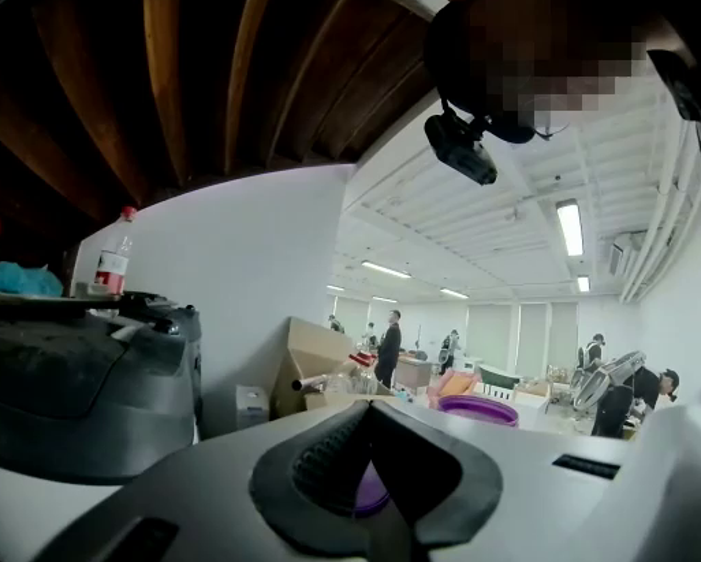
The camera sees the point at column 219, row 242 at a depth of 1.18 m.
The point at column 316, row 189 appears at a camera distance of 1.55 m.
Along the camera's viewing axis, the point at column 432, row 397 is 2.79 m out.
The point at column 518, row 281 and the point at column 432, row 397 are 3.23 m apart.
Relative to the camera, the point at column 493, row 203 sits at a depth of 1.85 m.
